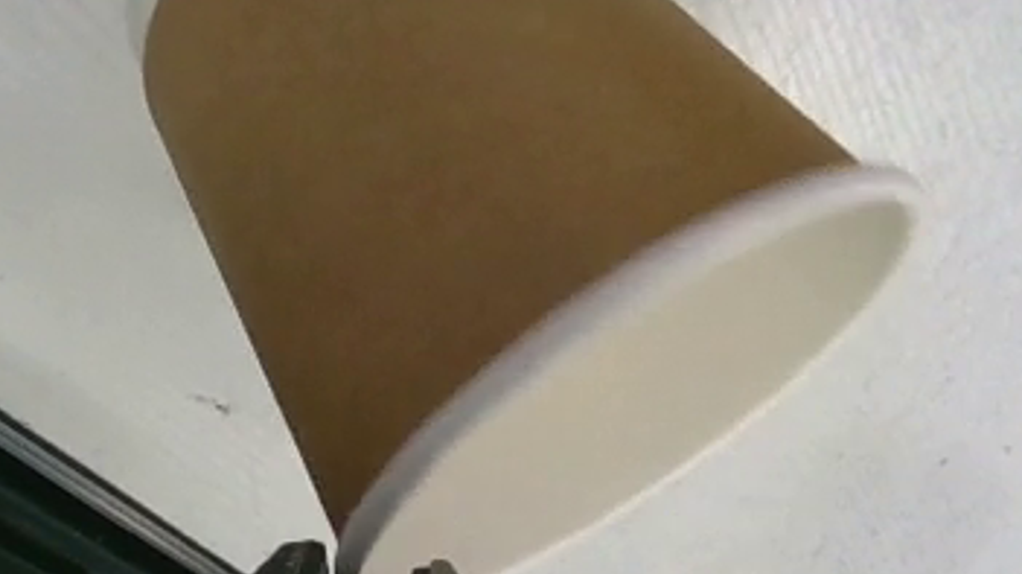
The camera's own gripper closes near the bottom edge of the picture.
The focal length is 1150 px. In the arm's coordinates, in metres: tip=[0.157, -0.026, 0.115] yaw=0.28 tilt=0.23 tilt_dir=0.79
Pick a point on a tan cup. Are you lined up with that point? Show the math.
Tan cup: pixel (528, 240)
Spot straight below the gripper: (277, 153)
Offset right in the image ≈ 0.018 m
Offset up in the image ≈ 0.050 m (measured parallel to the ground, though from here the point appears below the landing spot)
Image right, in the arm's axes = (cos(yaw), sin(yaw)) = (cos(0.28), sin(0.28)) = (0.961, 0.276)
Image up, in the arm's axes = (-sin(yaw), cos(yaw)) = (-0.276, 0.961)
Move = offset right × image right + offset up × image up = 0.018 × (0.961, 0.276) + 0.050 × (-0.276, 0.961) = (0.003, 0.053) m
New position = tip + move = (0.157, -0.026) + (0.003, 0.053) = (0.160, 0.027) m
Distance to move = √(0.003² + 0.053²) = 0.053 m
Lined up (within 0.02 m)? 0.053 ≥ 0.02, so no
